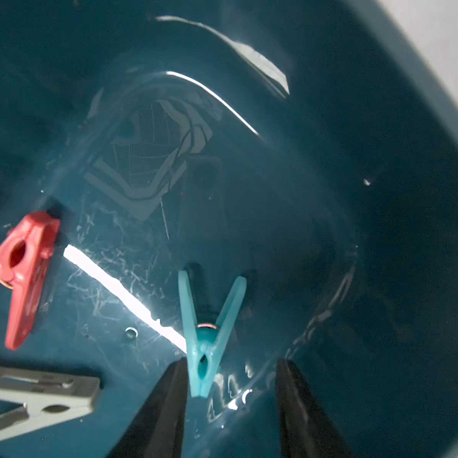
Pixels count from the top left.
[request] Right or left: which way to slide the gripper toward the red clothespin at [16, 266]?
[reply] Left
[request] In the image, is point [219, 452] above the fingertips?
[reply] No
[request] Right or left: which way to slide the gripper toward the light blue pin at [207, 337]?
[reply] Left
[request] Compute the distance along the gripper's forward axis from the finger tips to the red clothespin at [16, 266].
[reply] 2.4 cm
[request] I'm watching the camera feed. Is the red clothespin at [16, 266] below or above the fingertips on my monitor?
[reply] Above
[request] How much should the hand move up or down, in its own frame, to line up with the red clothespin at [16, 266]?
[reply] Up 2.8 cm
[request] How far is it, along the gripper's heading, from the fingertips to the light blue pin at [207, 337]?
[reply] 2.2 cm
